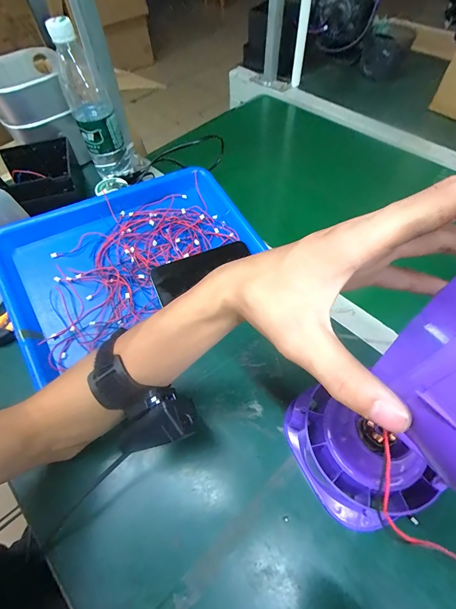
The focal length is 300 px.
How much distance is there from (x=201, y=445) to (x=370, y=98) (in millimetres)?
916

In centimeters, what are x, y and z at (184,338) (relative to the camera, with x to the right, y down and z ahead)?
(-3.1, 2.4, 22.0)

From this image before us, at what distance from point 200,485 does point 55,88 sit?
627mm

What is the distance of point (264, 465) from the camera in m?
0.318

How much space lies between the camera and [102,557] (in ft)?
0.937

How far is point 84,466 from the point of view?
1.052ft

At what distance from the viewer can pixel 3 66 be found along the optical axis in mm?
530

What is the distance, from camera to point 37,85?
475mm

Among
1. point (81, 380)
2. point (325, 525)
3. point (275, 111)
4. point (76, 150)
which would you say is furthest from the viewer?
point (275, 111)

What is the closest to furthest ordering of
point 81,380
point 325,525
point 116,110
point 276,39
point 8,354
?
point 81,380, point 325,525, point 8,354, point 116,110, point 276,39

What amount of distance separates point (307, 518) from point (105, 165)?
0.606m

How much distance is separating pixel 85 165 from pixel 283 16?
21.47 inches

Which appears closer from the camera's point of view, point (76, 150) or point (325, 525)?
point (325, 525)

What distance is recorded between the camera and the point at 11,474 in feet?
0.843

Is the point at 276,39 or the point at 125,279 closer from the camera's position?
the point at 125,279

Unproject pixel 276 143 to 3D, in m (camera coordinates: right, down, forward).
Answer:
(0.139, -0.463, 0.875)

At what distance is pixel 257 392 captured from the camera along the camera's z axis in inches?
14.12

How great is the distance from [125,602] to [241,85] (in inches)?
40.05

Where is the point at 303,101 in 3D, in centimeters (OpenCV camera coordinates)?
(18.9, -50.5, 76.1)

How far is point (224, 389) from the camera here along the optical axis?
14.19 inches

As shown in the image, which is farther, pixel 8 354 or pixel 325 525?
pixel 8 354

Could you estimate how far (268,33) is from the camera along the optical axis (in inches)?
27.33

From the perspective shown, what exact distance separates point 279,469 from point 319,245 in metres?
0.255
